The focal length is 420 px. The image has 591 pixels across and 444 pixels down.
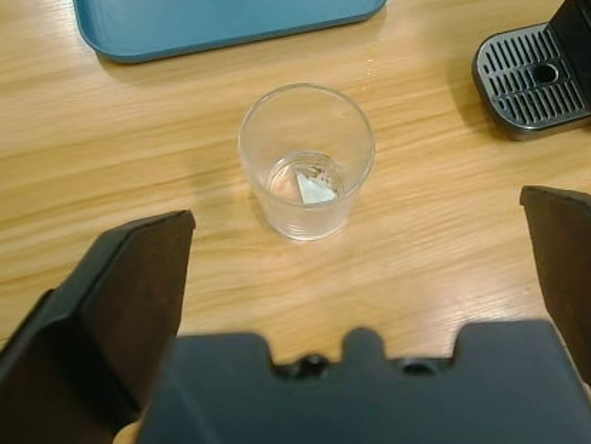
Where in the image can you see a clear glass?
(306, 159)

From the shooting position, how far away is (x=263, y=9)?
34.8 centimetres

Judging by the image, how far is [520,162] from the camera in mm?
313

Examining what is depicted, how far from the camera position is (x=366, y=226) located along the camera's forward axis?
0.982ft

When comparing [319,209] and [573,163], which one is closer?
[319,209]

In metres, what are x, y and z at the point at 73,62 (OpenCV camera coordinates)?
(-0.159, -0.116, 0.337)

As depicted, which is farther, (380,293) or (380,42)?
(380,42)

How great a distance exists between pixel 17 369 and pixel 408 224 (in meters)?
0.262

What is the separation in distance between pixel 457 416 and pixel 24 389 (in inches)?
2.59

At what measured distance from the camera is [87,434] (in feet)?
0.273

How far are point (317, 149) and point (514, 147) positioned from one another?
0.154 m

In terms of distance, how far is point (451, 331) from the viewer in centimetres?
27.7

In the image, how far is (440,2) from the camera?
0.355 metres

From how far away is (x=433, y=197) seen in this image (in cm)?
30.5

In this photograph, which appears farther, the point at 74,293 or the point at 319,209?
the point at 319,209

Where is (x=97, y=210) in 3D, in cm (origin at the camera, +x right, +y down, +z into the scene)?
(-13.1, -0.7, 30.4)

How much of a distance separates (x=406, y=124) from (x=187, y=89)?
0.541ft

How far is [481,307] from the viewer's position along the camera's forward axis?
0.281 metres
